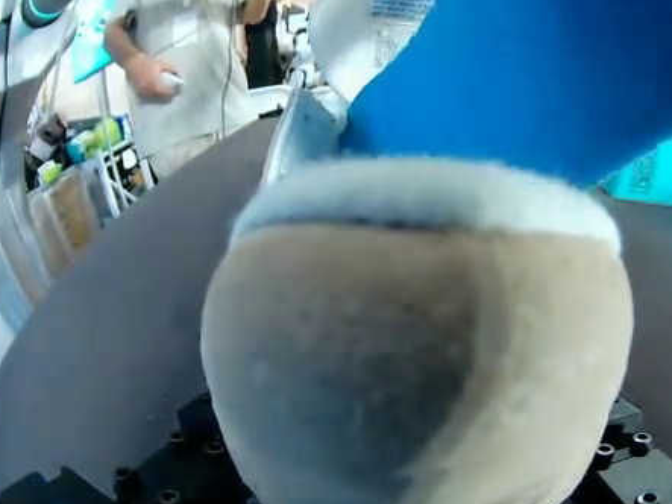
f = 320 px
Of the surface at column 205, row 76 and the surface at column 648, row 263, the shallower in depth is the surface at column 648, row 263.
A string stretched from the surface at column 193, row 337 to the surface at column 210, row 195 would measure 9 inches.
The surface at column 657, row 400 has a depth from the camera of 3 inches.
In this photo, of the surface at column 193, row 337 and the surface at column 665, row 164, the more distant one is the surface at column 665, row 164.
The actual distance between the surface at column 665, row 164 and the surface at column 205, row 76 is close to 39 inches.
Measured from the camera, the surface at column 668, row 233 is 8 inches away.
